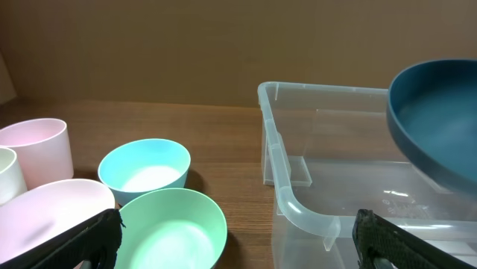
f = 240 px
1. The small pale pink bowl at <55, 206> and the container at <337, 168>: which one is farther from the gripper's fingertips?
container
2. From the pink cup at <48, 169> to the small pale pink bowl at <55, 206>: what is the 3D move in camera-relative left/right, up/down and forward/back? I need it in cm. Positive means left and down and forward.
-2.8, 4.1, -2.5
